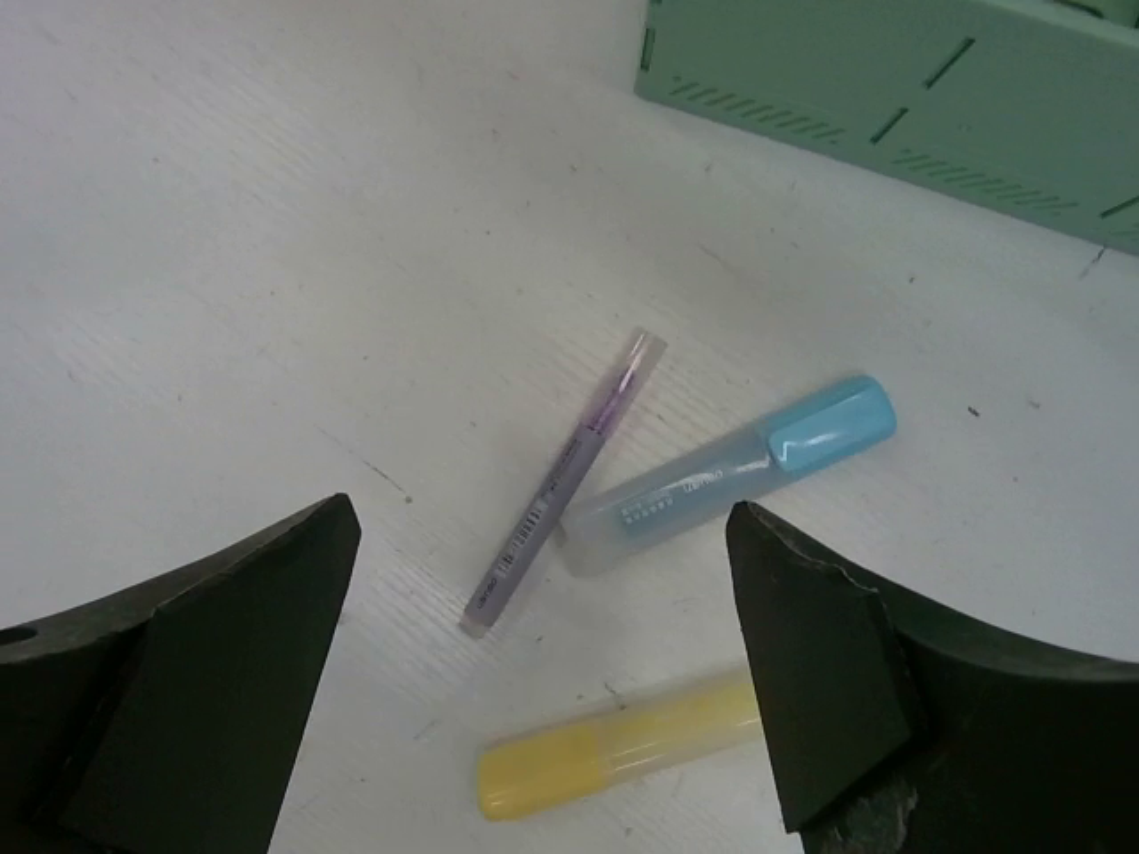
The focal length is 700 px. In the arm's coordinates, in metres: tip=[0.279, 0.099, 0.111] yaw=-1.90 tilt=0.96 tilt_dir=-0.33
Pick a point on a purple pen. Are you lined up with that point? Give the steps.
Purple pen: at (563, 484)
Spot straight below the gripper: (553, 504)
Gap right in the picture ≈ 0.003 m
Gap up in the picture ≈ 0.006 m
Picture right, in the arm's axes = (cos(yaw), sin(yaw)) = (cos(-1.90), sin(-1.90)) = (-0.323, -0.946)
Picture up, in the arm's axes = (-sin(yaw), cos(yaw)) = (0.946, -0.323)
Move = gap right · picture right + gap up · picture up = 0.003 · (-0.323, -0.946) + 0.006 · (0.946, -0.323) = (0.005, -0.005) m
Goal = tip + move = (0.279, 0.099) + (0.005, -0.005) = (0.284, 0.094) m
Length of the move = √(0.005² + (-0.005)²) = 0.007 m
Lined up (within 0.02 m)? 0.007 < 0.02, so yes
